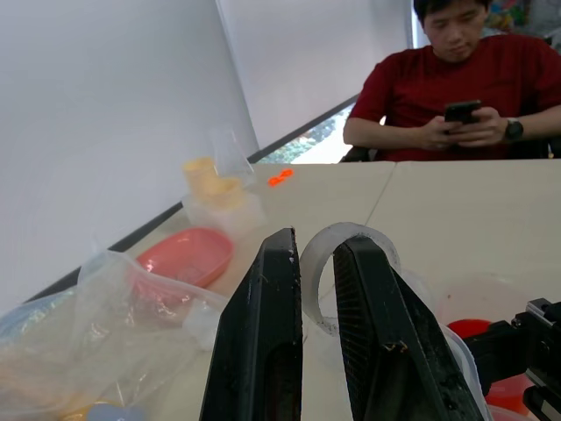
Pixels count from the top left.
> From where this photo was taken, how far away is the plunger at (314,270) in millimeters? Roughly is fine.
90mm.
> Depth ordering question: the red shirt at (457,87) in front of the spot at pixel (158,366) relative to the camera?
Nope.
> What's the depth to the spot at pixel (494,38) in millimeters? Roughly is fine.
982mm.
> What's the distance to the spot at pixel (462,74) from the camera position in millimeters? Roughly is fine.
968mm.
